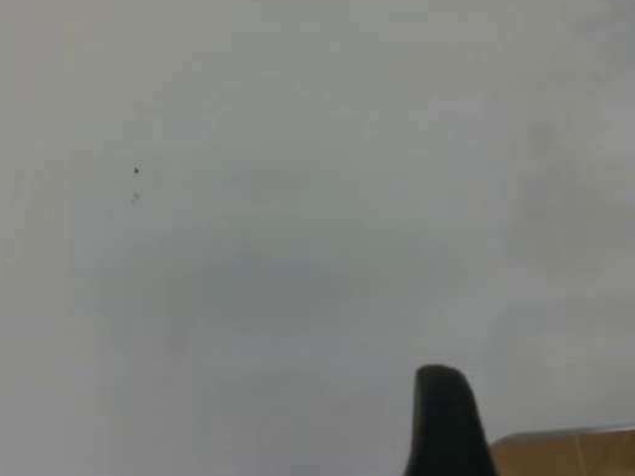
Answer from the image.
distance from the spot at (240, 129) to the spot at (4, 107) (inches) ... 6.9
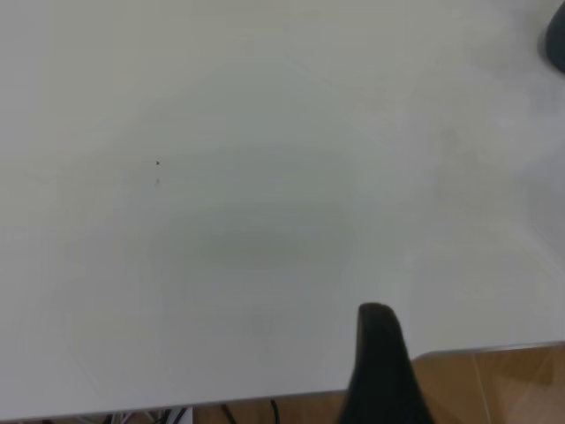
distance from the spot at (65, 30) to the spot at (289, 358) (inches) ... 17.4
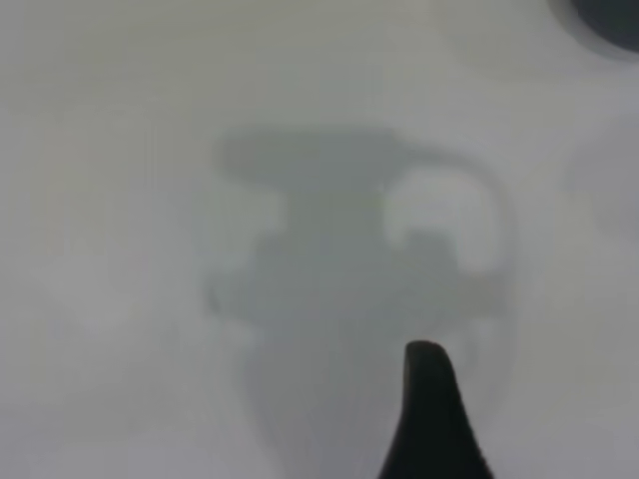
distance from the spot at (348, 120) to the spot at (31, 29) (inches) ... 7.1
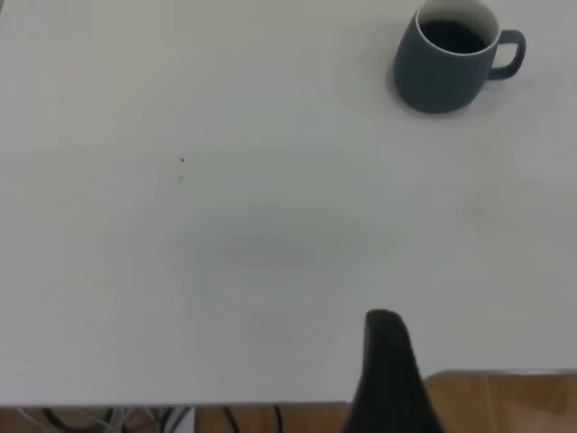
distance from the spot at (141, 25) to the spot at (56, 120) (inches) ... 5.8
